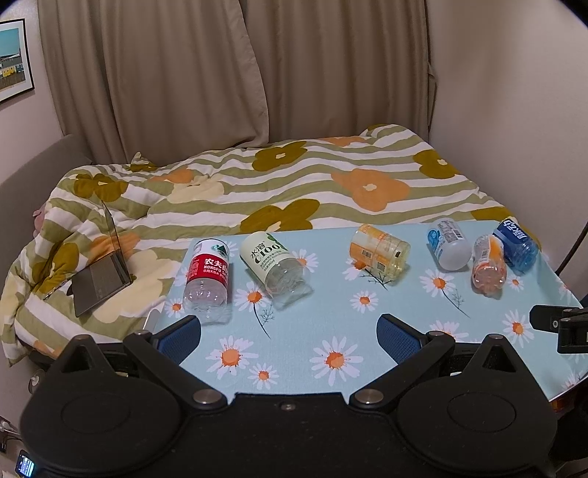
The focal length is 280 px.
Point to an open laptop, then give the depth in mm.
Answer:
(101, 268), 771 mm

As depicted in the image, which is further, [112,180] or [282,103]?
[282,103]

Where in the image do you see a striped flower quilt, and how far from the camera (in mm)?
[294,184], 964 mm

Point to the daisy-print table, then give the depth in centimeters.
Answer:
[331, 331], 34.3 centimeters

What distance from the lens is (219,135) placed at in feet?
4.44

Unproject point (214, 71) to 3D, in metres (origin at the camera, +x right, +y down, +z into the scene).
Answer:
(-0.371, -0.923, 1.121)

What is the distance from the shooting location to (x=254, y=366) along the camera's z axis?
316 mm

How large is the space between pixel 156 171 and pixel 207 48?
714 millimetres

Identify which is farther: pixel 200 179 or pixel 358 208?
pixel 200 179

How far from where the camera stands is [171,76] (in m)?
1.14

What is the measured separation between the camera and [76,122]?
1.15 meters

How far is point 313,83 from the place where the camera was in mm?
1258

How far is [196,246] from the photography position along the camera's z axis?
419 mm

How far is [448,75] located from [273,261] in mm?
1367

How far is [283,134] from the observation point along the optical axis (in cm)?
145.5

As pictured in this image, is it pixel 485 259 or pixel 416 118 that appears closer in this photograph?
pixel 485 259

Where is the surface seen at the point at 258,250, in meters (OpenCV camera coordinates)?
(-0.042, -0.006, 0.388)

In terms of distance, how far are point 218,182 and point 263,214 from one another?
0.31 m

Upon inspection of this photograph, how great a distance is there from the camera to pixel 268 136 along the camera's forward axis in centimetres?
138.4

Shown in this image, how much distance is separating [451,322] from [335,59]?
139.7cm
